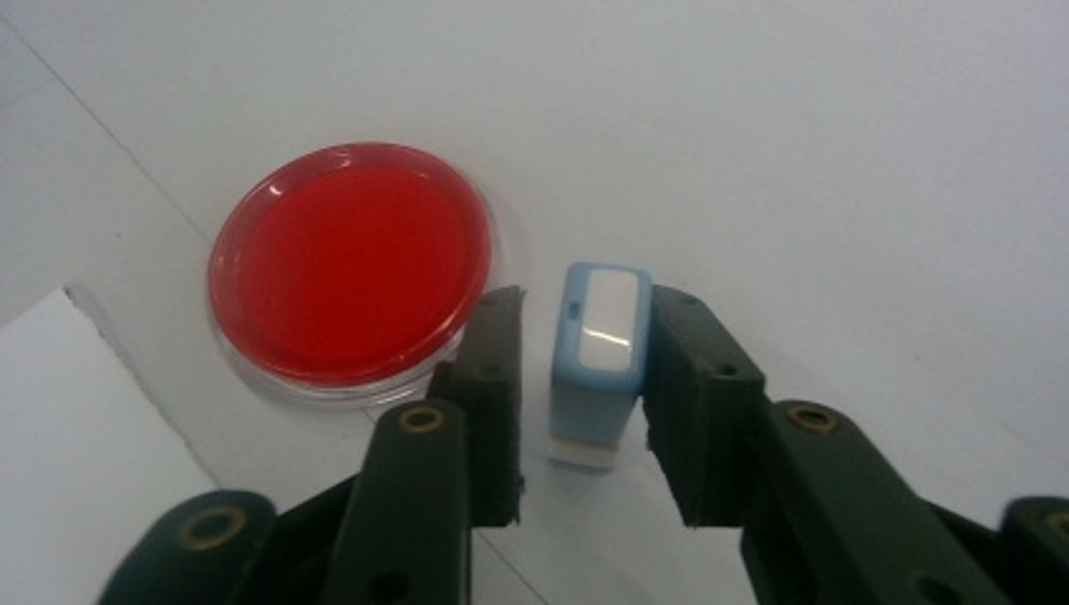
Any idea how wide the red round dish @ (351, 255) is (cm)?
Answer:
7.5 centimetres.
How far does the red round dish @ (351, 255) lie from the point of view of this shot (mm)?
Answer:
150 millimetres.
